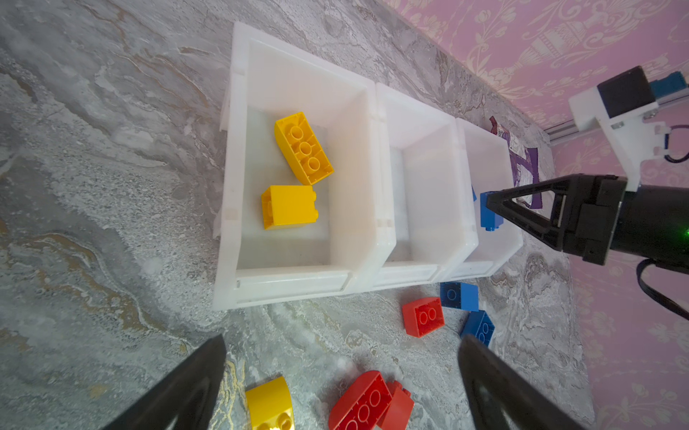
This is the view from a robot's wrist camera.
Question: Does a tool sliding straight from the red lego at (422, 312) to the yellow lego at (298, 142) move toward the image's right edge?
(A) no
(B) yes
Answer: (A)

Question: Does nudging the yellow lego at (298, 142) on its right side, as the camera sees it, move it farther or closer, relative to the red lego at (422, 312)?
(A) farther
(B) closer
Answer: (A)

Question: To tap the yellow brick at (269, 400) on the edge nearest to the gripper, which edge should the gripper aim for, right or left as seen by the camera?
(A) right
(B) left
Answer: (A)

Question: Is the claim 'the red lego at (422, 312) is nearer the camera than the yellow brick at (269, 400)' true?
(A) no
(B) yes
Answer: (A)

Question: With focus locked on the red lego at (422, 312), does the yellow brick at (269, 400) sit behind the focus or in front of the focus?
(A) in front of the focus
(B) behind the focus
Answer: (A)

